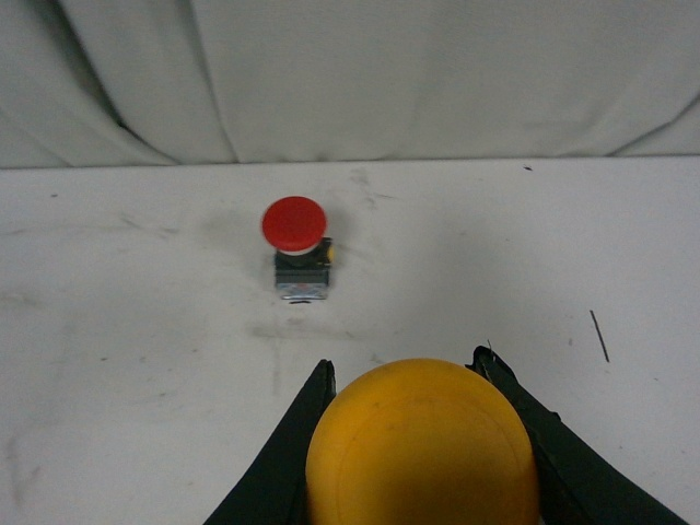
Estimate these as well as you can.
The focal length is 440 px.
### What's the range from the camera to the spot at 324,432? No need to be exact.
I'd estimate 7 centimetres.

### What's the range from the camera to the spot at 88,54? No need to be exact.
I'd estimate 26 centimetres.

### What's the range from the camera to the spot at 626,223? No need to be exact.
I'd estimate 34 centimetres.

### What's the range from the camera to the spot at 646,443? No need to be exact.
I'd estimate 26 centimetres.

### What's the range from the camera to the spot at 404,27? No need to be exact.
I'd estimate 25 centimetres.

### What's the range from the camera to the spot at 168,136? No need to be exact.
I'd estimate 33 centimetres.

